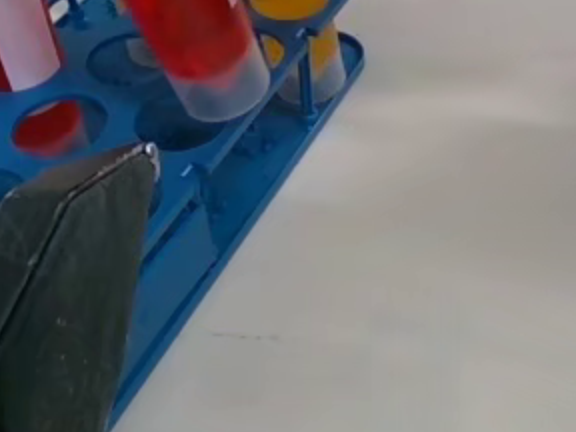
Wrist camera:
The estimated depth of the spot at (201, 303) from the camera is 0.243 metres.
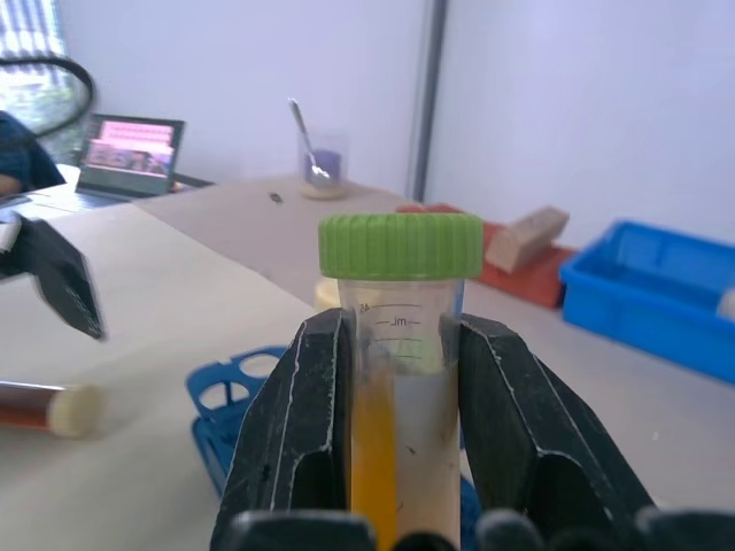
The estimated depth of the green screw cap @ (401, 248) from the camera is 0.080 metres.
